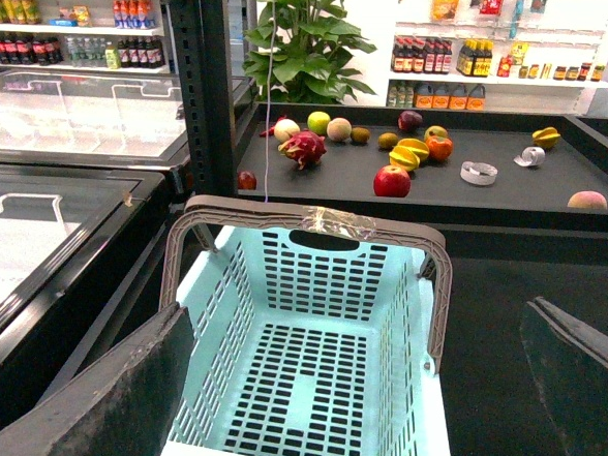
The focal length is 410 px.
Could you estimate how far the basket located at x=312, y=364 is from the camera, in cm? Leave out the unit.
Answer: 63.5
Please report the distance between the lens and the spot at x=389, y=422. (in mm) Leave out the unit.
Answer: 487
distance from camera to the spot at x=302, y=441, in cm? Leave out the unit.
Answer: 53.1
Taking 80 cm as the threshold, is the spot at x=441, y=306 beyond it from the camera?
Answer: no
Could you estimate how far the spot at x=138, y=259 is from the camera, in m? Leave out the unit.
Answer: 0.767
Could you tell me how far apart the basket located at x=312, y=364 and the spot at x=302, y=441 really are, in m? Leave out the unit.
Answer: 0.124
